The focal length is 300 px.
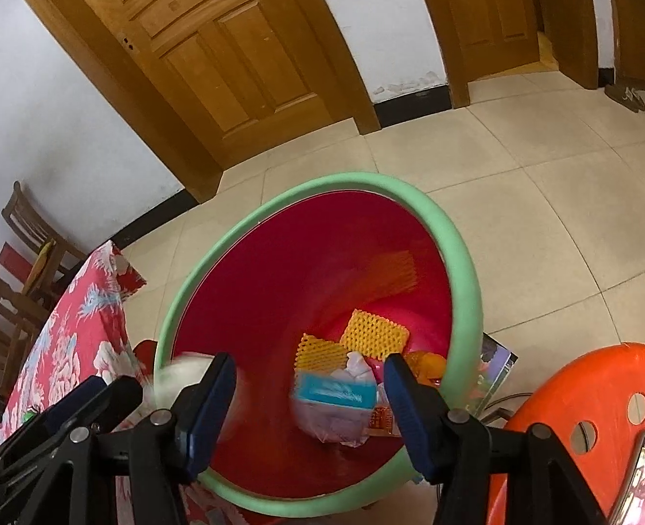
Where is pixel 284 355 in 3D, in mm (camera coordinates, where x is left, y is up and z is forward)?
(47, -115, 358)

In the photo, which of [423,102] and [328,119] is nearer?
[423,102]

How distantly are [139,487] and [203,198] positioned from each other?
1573mm

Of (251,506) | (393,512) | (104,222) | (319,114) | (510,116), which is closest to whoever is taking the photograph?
(251,506)

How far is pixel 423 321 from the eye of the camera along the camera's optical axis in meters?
0.358

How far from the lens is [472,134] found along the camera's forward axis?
0.993 metres

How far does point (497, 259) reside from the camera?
69.5 cm

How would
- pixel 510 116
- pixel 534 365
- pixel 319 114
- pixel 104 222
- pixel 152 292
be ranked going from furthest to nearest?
pixel 104 222
pixel 319 114
pixel 152 292
pixel 510 116
pixel 534 365

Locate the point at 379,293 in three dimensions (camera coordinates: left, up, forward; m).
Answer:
(-0.070, -0.038, 0.363)

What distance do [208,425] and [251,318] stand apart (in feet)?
0.780

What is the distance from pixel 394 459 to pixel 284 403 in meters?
0.246

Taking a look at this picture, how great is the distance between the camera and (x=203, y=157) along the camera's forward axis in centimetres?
142.3

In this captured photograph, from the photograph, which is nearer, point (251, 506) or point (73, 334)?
point (251, 506)

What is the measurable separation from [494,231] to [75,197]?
2033 mm

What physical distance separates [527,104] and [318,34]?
3.099 feet

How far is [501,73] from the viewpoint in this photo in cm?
116.3

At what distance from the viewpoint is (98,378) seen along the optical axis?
0.154 metres

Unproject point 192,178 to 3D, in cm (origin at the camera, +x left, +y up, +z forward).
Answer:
(64.2, 42.5, 135.4)

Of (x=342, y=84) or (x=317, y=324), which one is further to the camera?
(x=342, y=84)

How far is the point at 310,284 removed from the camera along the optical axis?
0.334 meters

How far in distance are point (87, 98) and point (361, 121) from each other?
127.1 centimetres

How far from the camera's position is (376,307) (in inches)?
15.28

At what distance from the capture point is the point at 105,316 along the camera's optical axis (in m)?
0.270
